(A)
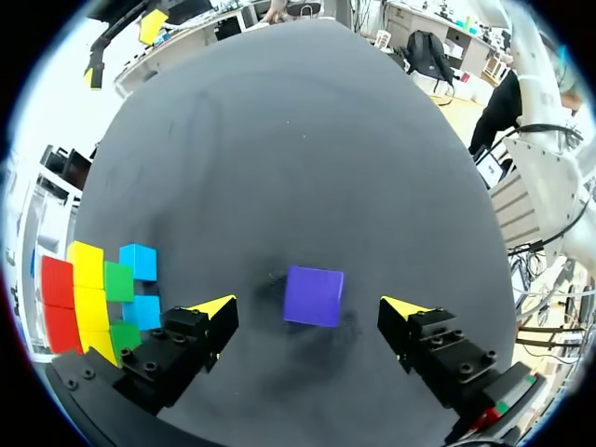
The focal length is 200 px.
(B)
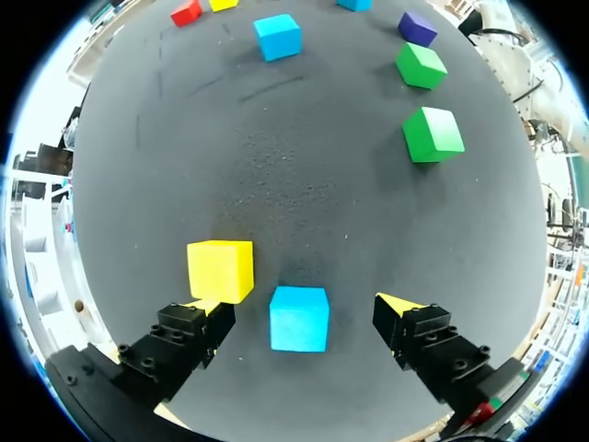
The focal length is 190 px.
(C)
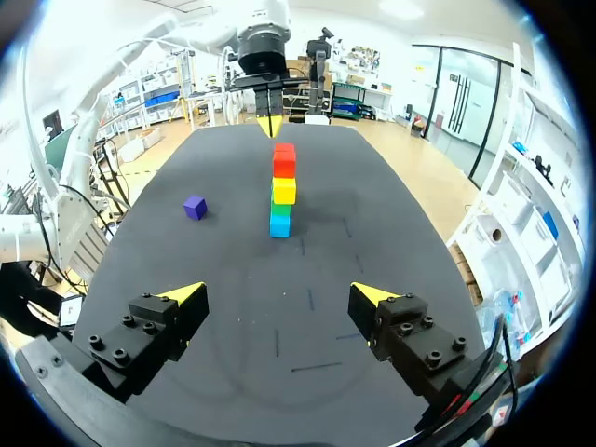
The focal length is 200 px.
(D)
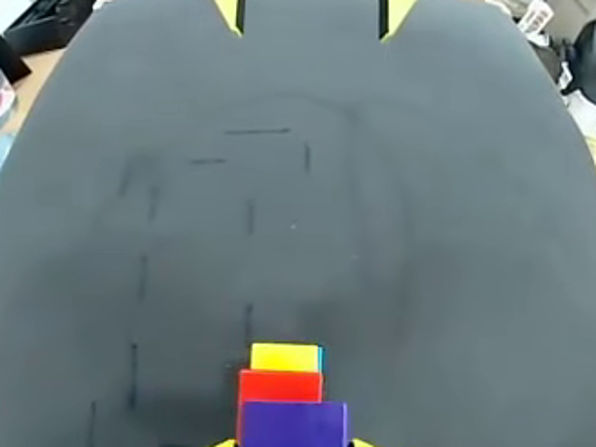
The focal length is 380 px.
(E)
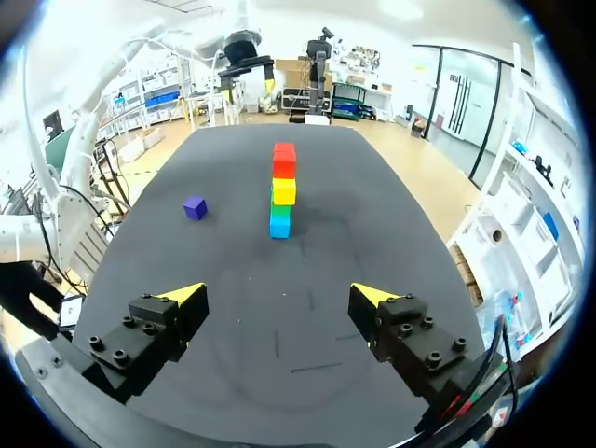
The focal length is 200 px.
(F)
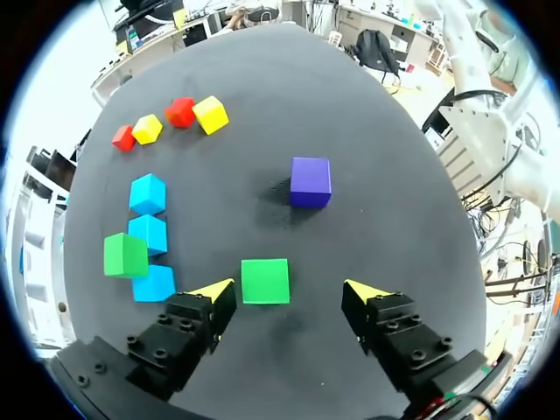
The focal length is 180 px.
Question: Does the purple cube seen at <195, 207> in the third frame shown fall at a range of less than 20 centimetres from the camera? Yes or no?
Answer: no

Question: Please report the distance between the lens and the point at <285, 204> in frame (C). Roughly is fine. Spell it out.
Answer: twenty-nine centimetres

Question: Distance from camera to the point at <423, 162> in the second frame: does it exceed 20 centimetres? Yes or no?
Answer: no

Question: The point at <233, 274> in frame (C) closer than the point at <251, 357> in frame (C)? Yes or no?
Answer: no

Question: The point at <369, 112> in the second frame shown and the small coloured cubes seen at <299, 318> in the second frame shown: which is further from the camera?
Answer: the point at <369, 112> in the second frame shown

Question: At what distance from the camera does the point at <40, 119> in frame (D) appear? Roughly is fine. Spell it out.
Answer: thirty-eight centimetres

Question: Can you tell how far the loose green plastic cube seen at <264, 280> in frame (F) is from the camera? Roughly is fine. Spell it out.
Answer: eleven centimetres

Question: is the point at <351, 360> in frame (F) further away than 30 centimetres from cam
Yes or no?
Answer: no

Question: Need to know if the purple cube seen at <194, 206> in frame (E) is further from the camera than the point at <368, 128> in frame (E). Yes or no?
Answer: no

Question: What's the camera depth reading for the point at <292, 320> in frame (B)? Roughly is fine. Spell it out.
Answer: nine centimetres

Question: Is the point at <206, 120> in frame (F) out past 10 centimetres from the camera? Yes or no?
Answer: yes

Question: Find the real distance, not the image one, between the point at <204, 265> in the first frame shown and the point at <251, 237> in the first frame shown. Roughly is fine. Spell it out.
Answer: five centimetres

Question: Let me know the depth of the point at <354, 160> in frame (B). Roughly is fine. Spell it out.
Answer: twelve centimetres

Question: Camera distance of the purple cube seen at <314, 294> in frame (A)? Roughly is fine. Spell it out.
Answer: ten centimetres

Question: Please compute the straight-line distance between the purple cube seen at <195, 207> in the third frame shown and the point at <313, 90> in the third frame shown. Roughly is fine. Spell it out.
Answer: two hundred sixty-six centimetres

